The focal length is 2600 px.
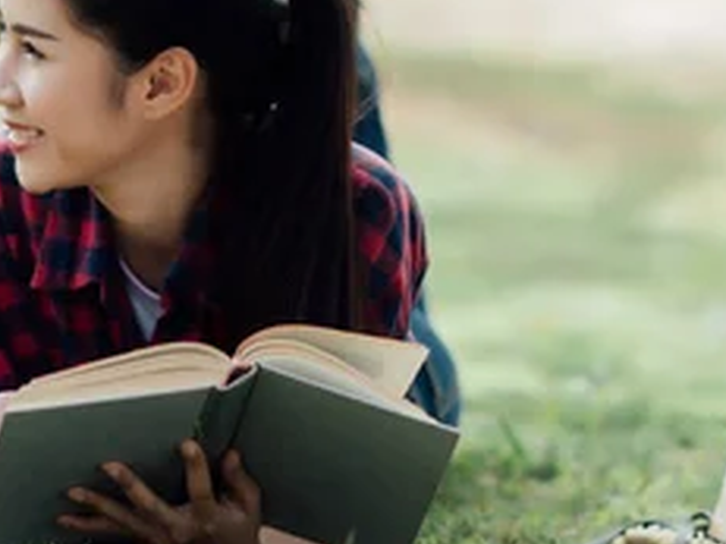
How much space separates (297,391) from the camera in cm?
315

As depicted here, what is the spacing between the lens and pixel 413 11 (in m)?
12.5

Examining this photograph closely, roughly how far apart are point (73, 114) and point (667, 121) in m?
6.28

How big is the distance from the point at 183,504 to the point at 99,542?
221mm

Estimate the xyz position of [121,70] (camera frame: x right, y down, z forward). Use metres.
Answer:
(-0.31, -0.26, 3.34)

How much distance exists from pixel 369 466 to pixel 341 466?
37mm

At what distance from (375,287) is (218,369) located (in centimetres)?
46

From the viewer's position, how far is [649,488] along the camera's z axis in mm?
4408

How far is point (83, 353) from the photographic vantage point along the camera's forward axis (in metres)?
3.57

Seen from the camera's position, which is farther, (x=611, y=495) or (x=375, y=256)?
(x=611, y=495)

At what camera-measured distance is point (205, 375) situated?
316 centimetres

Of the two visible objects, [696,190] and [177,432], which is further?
[696,190]

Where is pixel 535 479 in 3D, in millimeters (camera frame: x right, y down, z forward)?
(295, 354, 4480)

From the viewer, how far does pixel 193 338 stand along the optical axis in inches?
140

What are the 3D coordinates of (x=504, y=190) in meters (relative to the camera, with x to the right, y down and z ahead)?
(0.43, -0.25, 7.94)

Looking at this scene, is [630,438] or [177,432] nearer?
[177,432]

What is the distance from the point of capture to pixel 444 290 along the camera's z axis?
640 centimetres

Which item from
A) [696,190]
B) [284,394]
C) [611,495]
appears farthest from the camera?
[696,190]

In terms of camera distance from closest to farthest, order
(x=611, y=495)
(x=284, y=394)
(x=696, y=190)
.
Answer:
1. (x=284, y=394)
2. (x=611, y=495)
3. (x=696, y=190)

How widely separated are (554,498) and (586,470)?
23 cm

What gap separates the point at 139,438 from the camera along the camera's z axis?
126 inches

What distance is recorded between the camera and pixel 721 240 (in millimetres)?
7303

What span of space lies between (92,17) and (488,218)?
4.21 m
